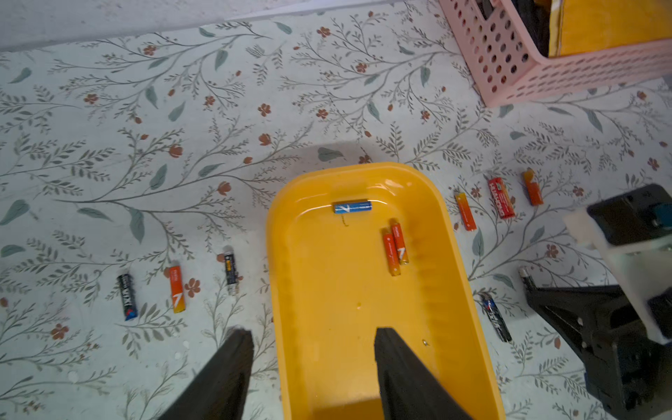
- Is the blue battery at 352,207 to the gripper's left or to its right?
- Right.
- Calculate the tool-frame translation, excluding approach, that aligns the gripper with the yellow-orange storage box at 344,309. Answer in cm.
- Right 2.5 cm; down 11.0 cm.
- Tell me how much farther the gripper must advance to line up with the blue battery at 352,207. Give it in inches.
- 6.7 in.
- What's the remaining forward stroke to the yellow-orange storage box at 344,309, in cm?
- 11.0 cm.
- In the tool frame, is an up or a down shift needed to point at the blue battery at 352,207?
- Down.
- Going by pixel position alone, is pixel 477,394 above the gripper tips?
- No.
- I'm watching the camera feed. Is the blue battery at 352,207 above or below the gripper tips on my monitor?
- Above.
